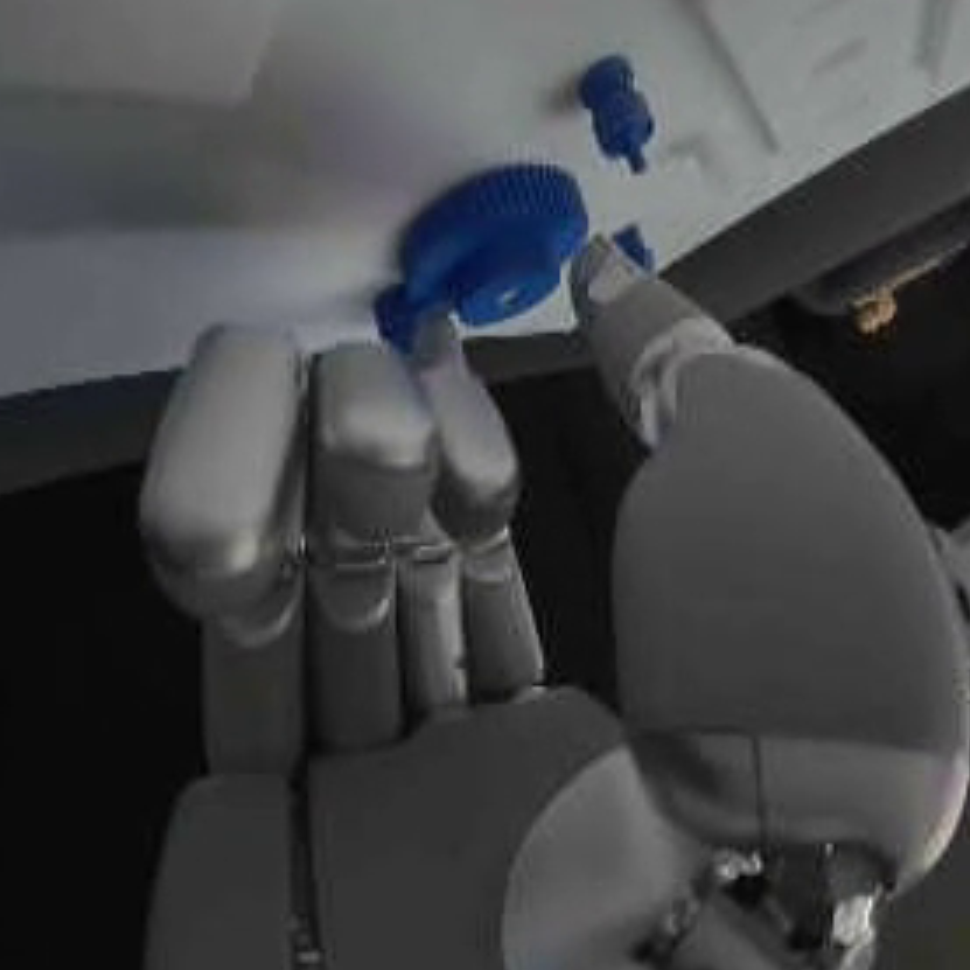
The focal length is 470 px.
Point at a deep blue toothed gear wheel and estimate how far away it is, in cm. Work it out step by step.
Location: (492, 246)
Edge pixels: (403, 276), (586, 215)
Apparent size = √((586 − 403)² + (276 − 215)²) = 193 px
True size ≈ 5.5 cm
Distance from the camera = focal length × true size ÷ apparent size = 470 × 5.5 ÷ 193 = 13.4 cm
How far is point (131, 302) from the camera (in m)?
0.09
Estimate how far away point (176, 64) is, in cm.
5.0
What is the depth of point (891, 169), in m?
0.25
